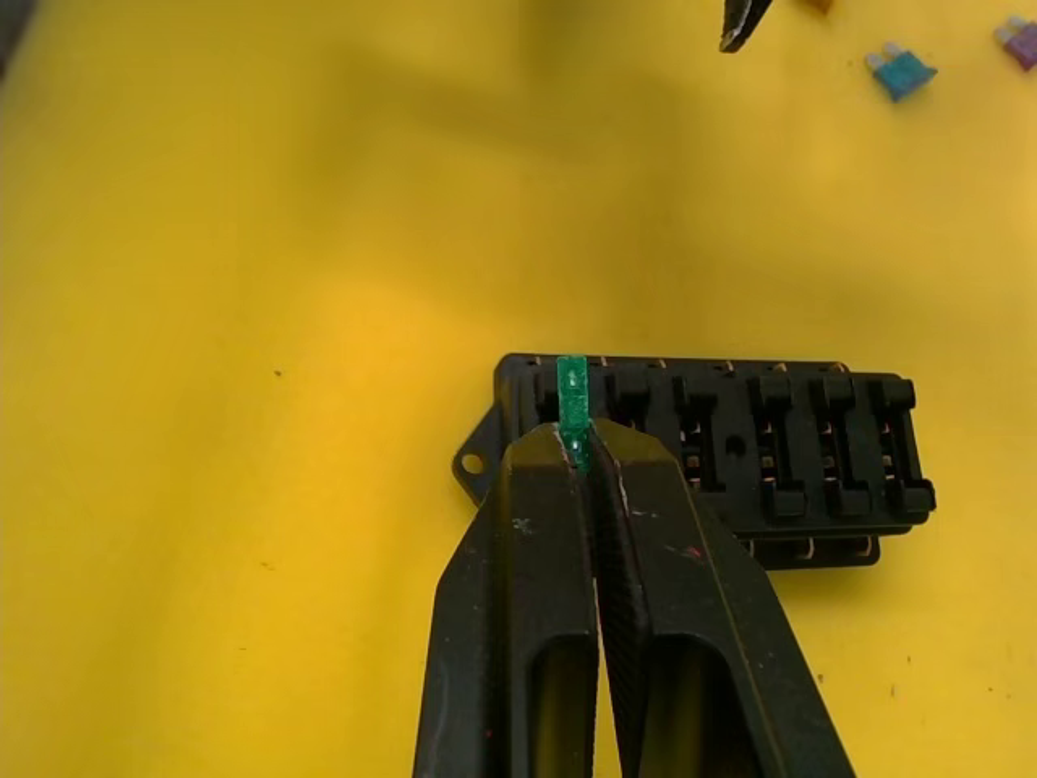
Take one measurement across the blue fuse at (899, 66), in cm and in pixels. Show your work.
Physical size: about 1.7 cm
Opposite edges: (885, 49), (917, 89)
Size in the image = sqrt((917 - 885)^2 + (89 - 49)^2) = 51 px
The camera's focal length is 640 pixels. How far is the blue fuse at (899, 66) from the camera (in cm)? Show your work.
Depth = focal length * physical size / size in the image = 640 * 1.7 / 51 = 21.3 cm
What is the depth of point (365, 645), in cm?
12.8
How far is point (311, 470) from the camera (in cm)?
13.6
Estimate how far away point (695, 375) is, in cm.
14.1
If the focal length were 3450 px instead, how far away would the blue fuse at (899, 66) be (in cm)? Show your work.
Depth = focal length * physical size / size in the image = 3450 * 1.7 / 51 = 115.0 cm
